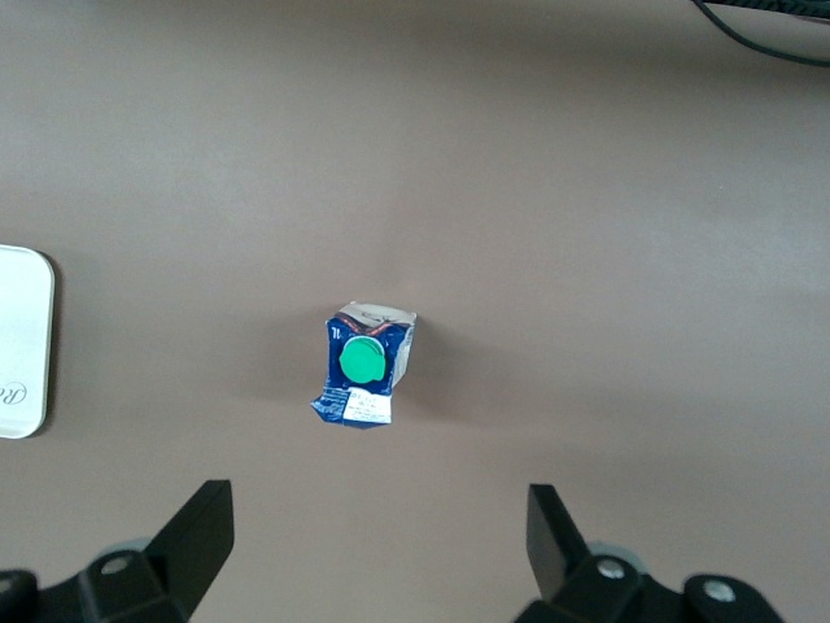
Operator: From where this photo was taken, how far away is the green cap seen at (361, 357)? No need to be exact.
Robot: 36cm from the camera.
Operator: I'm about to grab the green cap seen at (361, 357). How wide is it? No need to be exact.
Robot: Something like 3cm.
